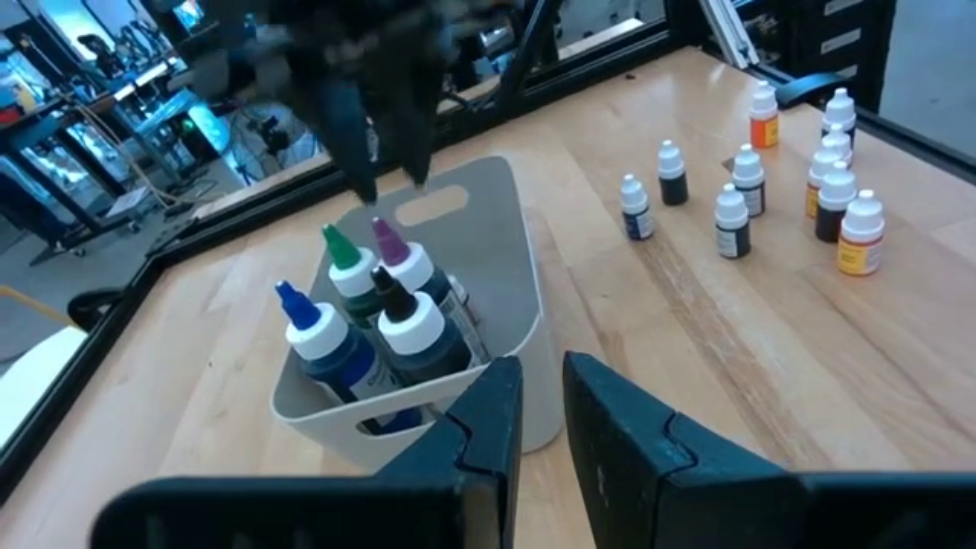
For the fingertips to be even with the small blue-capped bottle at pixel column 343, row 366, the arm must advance 113 mm.
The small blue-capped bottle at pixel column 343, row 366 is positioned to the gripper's left.
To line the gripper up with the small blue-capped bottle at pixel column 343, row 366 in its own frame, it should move 82 mm left and 66 mm down.
